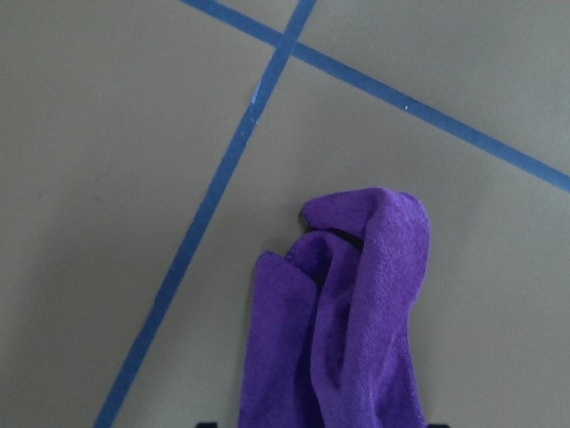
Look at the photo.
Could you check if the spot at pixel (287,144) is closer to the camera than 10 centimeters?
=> No
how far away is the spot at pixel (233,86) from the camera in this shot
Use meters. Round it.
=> 0.26
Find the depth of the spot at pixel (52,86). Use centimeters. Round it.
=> 25
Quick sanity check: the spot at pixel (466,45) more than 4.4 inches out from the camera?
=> Yes
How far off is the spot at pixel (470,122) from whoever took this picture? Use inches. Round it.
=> 11
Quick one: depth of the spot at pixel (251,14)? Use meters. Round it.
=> 0.26
